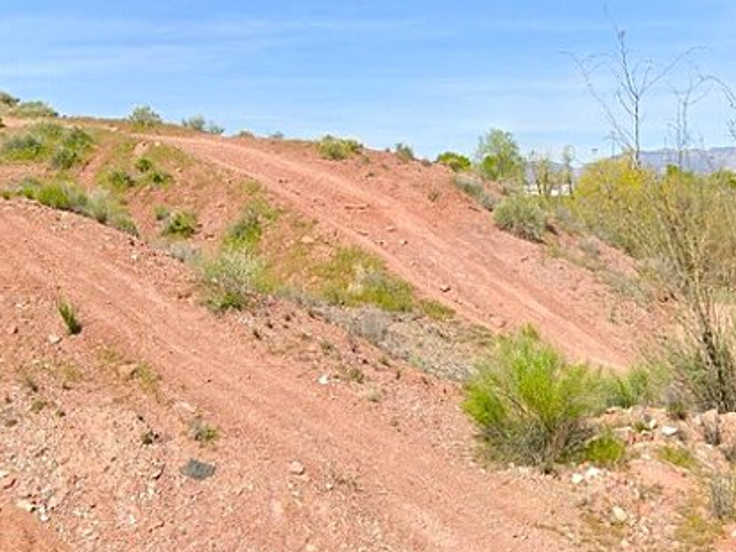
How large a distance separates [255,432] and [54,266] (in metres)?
4.21

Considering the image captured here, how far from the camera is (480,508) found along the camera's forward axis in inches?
278

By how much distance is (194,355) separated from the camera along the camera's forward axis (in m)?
8.98

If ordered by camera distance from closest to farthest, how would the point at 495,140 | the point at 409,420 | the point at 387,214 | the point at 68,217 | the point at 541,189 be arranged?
the point at 409,420 < the point at 68,217 < the point at 387,214 < the point at 541,189 < the point at 495,140

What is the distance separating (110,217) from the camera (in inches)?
572

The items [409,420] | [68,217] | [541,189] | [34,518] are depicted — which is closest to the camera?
[34,518]

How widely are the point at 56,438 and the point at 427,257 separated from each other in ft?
41.0

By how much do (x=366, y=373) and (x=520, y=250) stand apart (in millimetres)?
11617

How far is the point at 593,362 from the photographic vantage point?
49.3 ft

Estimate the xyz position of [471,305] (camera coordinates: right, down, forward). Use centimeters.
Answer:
(202, 58, 1704)

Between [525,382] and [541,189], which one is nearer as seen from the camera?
[525,382]

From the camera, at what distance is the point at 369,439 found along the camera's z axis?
26.7 feet

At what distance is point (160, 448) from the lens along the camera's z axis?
23.1 feet

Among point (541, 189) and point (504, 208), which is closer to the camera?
point (504, 208)

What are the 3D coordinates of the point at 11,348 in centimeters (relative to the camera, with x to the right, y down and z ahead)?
(-360, 74, 823)

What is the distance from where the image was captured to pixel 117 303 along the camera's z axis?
9739 millimetres

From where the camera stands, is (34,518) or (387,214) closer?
(34,518)

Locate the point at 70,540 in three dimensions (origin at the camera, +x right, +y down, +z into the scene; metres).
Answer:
(-2.13, 1.90, 5.93)

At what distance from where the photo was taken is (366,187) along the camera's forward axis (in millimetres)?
22409

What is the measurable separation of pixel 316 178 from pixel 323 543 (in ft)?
54.8

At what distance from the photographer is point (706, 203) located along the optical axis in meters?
10.1

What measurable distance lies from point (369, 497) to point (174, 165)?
16.7 m

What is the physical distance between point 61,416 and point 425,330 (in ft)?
28.5
